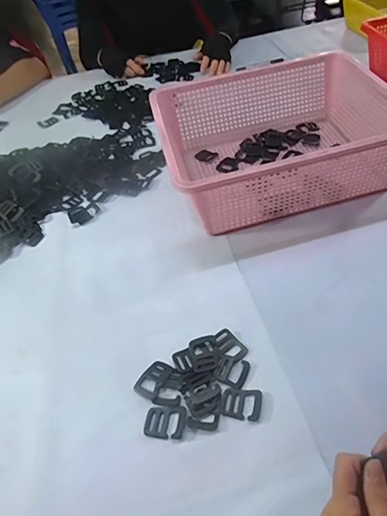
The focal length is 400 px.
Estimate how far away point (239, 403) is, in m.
0.426
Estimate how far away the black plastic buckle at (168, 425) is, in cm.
42.3
